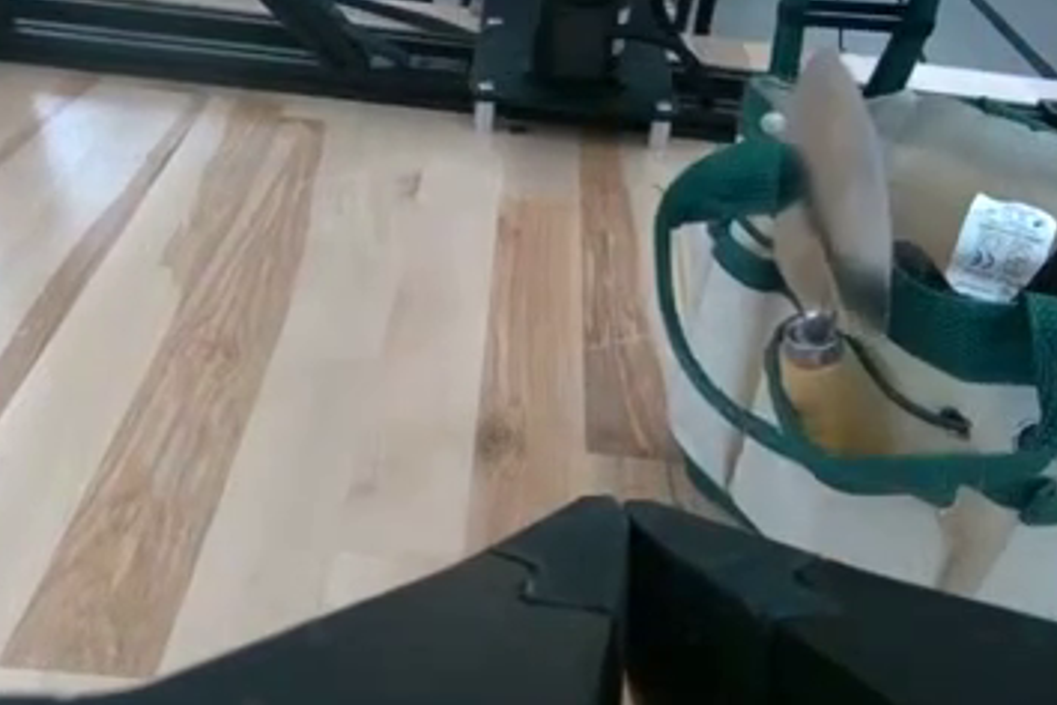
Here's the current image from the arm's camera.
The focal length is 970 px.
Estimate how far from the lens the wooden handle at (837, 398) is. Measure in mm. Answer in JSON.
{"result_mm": 248}
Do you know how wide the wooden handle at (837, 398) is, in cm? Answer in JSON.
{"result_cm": 2.2}
